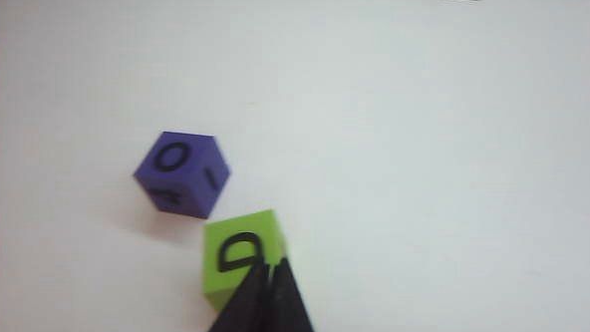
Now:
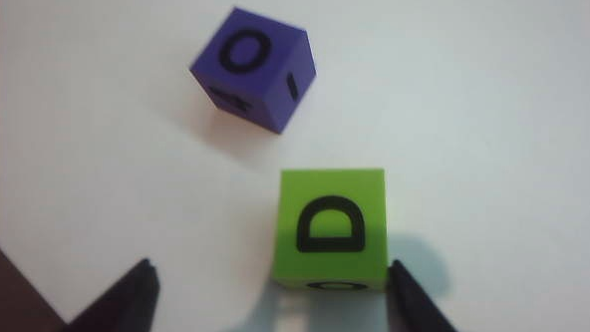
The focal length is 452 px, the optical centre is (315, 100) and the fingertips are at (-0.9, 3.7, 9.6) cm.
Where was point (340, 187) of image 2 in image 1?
[244, 226]
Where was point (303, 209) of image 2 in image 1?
[220, 246]
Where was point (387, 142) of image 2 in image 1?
[285, 206]
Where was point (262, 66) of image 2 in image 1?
[185, 162]
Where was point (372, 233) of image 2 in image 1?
[268, 249]
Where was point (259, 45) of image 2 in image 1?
[182, 150]
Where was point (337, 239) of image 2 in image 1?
[245, 259]
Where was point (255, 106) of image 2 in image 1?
[183, 193]
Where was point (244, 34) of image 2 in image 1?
[171, 145]
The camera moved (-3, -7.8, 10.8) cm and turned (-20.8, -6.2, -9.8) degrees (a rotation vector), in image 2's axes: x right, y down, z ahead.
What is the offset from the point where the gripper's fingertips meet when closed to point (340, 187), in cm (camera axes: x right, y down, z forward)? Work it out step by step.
In image 1: (244, 226)
Lens distortion: small
Corrected for the turn = (244, 226) rotated by (20.8, 6.2, 9.8) degrees = (289, 50)
Disparity in y = 50 - 187 = -137 px
Pixels from centre = 50 - 100 = -50 px
Depth = (focal length * move down - pixels from centre * move ahead) / disparity = (452 * (-7.8) - (-50) * 10.8) / (-137) = (-3525.6 - (-540)) / (-137) = -2985.6 / (-137) = 21.8 cm
Right of the camera = (x - centre x) * depth / focal length = (340 - 315) * 21.8 / 452 = 1.2 cm
Down from the camera = (y - centre y) * depth / focal length = (187 - 100) * 21.8 / 452 = 4.2 cm
Offset = (right, down, depth) - fingertips = (1.2, 4.2, 21.8) - (-0.9, 3.7, 9.6) = (2.1, 0.5, 12.2) cm
Would the fingertips close on that exact spot? no
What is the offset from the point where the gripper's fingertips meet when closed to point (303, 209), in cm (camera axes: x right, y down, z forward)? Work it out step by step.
In image 1: (220, 246)
Lens distortion: small
Corrected for the turn = (220, 246) rotated by (20.8, 6.2, 9.8) degrees = (265, 64)
Disparity in y = 64 - 209 = -145 px
Pixels from centre = 64 - 100 = -36 px
Depth = (focal length * move down - pixels from centre * move ahead) / disparity = (452 * (-7.8) - (-36) * 10.8) / (-145) = (-3525.6 - (-388.8)) / (-145) = -3136.8 / (-145) = 21.6 cm
Right of the camera = (x - centre x) * depth / focal length = (303 - 315) * 21.6 / 452 = -0.6 cm
Down from the camera = (y - centre y) * depth / focal length = (209 - 100) * 21.6 / 452 = 5.2 cm
Offset = (right, down, depth) - fingertips = (-0.6, 5.2, 21.6) - (-0.9, 3.7, 9.6) = (0.3, 1.5, 12.0) cm
Would the fingertips close on that exact spot? no
